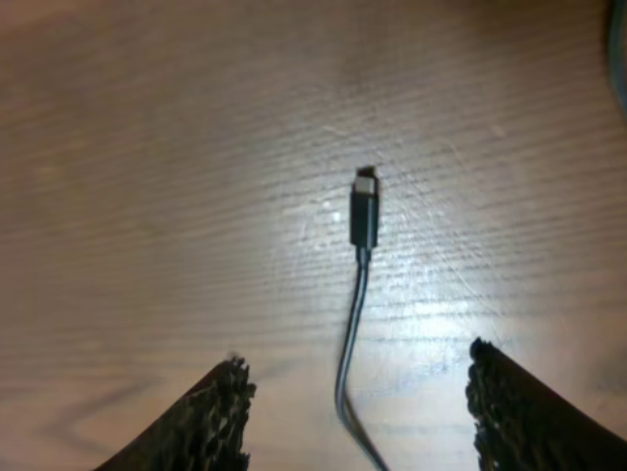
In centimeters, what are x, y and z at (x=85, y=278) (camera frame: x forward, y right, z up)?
(22.3, -11.5, -2.2)

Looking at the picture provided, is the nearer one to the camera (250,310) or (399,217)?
(399,217)

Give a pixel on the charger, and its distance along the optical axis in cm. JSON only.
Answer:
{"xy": [366, 216], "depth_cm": 17.0}

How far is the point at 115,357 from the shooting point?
248 millimetres

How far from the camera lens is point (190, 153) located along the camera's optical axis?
0.179m

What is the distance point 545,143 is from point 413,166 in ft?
0.160

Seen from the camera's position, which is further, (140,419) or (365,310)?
(140,419)

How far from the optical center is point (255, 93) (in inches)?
6.37

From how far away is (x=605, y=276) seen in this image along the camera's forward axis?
0.557 ft

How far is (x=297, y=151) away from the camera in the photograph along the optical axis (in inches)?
6.67

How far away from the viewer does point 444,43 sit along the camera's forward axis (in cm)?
14.1

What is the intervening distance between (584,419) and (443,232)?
118mm

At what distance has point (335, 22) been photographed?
14.5 centimetres

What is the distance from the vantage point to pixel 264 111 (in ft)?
0.540

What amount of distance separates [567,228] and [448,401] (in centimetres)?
11.0

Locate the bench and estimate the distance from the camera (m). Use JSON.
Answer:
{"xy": [60, 131], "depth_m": 0.185}

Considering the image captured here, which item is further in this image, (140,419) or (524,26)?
(140,419)

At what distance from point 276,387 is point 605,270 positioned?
0.173 meters

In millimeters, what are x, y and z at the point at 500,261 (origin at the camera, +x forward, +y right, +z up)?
(175, 80, -11)
